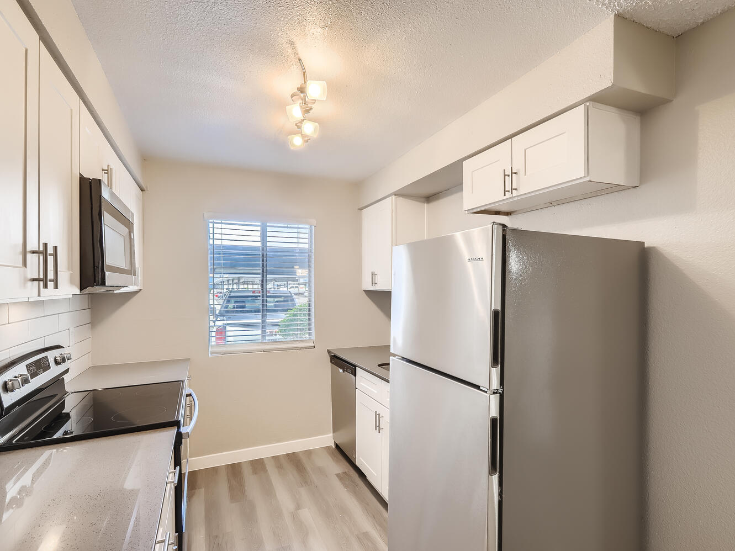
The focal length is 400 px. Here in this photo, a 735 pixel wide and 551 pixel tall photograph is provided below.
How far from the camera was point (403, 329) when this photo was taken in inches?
76.3

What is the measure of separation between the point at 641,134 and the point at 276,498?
2945mm

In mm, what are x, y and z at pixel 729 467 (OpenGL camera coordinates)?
(1251, -664, -1360)

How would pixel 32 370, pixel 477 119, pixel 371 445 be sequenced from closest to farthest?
1. pixel 32 370
2. pixel 477 119
3. pixel 371 445

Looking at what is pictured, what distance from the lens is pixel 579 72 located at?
1.55 m

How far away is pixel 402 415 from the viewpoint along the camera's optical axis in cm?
194

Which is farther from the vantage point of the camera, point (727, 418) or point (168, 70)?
point (168, 70)

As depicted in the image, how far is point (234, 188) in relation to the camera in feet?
11.2

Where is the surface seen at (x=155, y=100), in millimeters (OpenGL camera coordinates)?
(-1095, 905, -2124)

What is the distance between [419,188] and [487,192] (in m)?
1.03

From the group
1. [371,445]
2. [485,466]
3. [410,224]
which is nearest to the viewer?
[485,466]

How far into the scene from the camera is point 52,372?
1.80 m

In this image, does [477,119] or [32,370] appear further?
[477,119]

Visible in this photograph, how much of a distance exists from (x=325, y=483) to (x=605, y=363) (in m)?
2.20

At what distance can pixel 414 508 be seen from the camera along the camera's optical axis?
182 cm

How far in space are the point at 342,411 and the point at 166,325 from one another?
5.07 feet

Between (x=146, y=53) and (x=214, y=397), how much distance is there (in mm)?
2498

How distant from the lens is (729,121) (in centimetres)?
138

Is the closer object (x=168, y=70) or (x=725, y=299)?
(x=725, y=299)

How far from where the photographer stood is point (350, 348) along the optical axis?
372 cm

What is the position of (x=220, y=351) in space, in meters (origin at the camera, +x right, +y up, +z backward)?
(-1.20, -0.62, -3.35)

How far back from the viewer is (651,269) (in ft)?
5.30

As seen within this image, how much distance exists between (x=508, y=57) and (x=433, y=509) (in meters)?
1.92
